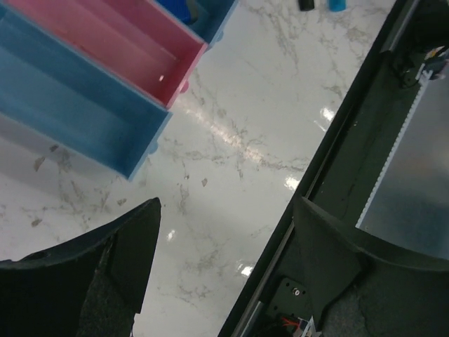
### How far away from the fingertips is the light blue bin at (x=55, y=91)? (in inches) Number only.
9

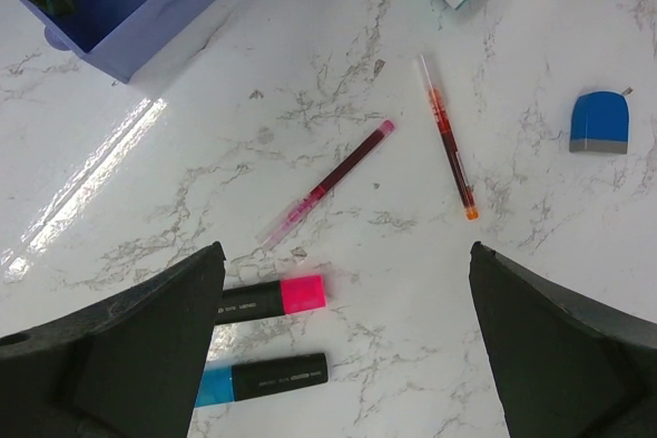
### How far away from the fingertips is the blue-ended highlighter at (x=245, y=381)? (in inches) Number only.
9

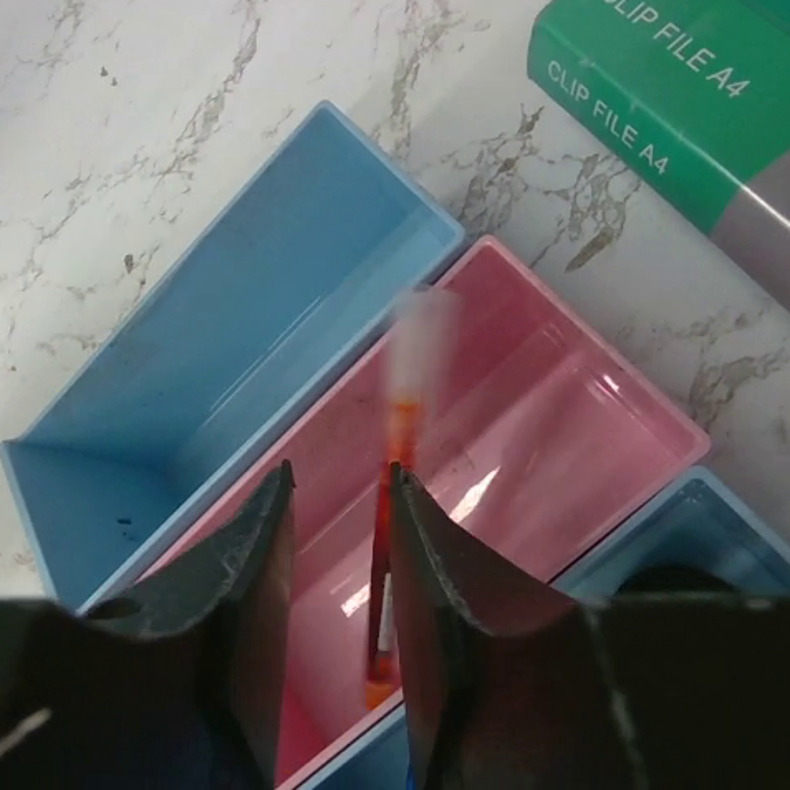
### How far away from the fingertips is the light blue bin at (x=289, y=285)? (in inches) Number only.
5

